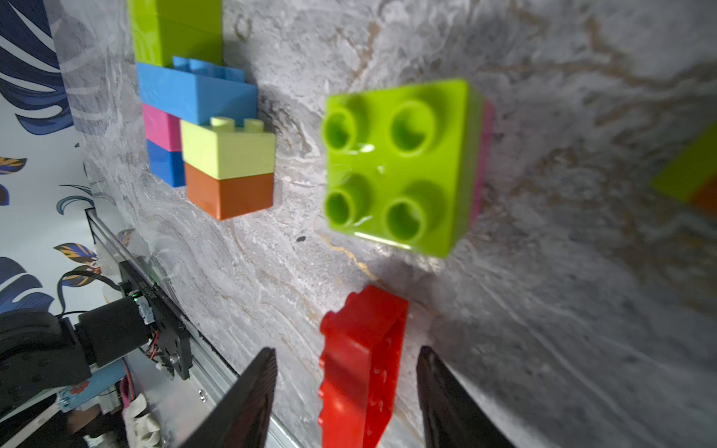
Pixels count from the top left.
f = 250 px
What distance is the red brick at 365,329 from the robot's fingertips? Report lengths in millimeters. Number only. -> 18
